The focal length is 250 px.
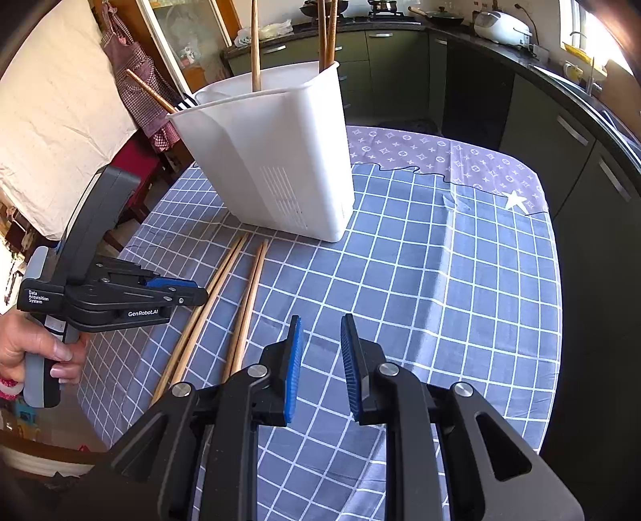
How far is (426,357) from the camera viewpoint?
6.70 inches

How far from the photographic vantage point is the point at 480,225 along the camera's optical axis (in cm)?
21.9

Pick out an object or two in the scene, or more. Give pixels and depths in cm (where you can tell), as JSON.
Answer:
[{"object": "rice cooker", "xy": [500, 26]}, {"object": "holder", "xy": [280, 152], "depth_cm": 15.5}, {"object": "hanging apron", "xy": [126, 63]}, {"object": "red chair", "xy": [136, 160], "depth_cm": 99.0}]

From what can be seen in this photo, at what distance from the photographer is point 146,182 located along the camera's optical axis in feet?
3.64

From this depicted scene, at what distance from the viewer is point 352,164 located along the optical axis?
29.9cm

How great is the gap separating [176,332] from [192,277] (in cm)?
6.7

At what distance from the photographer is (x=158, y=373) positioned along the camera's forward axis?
0.676 ft

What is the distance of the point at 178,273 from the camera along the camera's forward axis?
0.27 meters

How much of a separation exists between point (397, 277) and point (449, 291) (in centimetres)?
4.9

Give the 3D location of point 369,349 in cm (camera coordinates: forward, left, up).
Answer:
(9.3, -2.0, -3.4)

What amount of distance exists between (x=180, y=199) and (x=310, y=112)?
1.061ft

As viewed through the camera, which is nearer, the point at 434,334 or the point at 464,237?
the point at 434,334

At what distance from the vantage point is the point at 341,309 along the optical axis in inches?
8.15

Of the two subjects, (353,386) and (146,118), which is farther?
(146,118)

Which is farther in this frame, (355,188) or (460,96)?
(460,96)

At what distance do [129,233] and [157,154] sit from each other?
0.75m

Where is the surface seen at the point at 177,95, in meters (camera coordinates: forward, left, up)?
(0.830, 0.676, 0.810)

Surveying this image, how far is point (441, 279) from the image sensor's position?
7.84 inches
